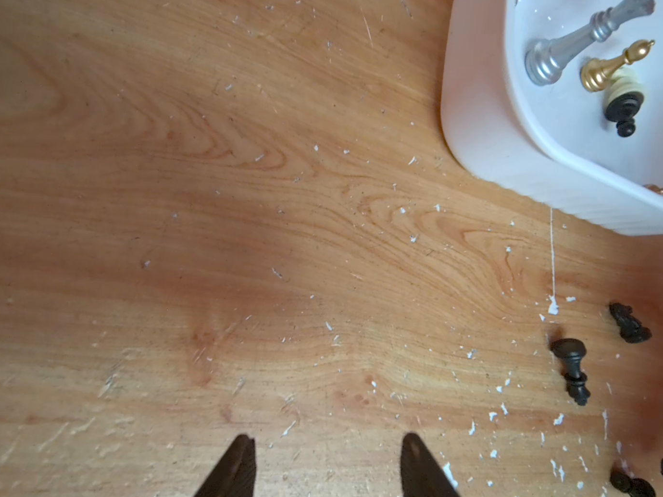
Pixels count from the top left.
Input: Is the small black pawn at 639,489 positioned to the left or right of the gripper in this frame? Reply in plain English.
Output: To grasp the small black pawn at 639,489, the jaws have to slide right.
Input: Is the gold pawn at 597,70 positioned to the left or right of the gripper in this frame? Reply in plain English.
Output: To grasp the gold pawn at 597,70, the jaws have to slide right.
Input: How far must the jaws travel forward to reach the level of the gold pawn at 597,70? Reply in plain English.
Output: Depth-wise, along the approach, the gold pawn at 597,70 lies in front of the fingers by 9.2 inches.
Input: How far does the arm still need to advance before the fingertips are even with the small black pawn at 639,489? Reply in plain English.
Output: The axial distance from the jaws to the small black pawn at 639,489 is 3.3 inches.
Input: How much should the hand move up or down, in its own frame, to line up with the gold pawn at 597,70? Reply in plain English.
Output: In the end effector's frame, the vertical correction needed to align with the gold pawn at 597,70 is 4.0 inches up.
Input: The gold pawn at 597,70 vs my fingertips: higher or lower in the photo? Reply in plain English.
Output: In the photo, the gold pawn at 597,70 appears higher than the fingertips.
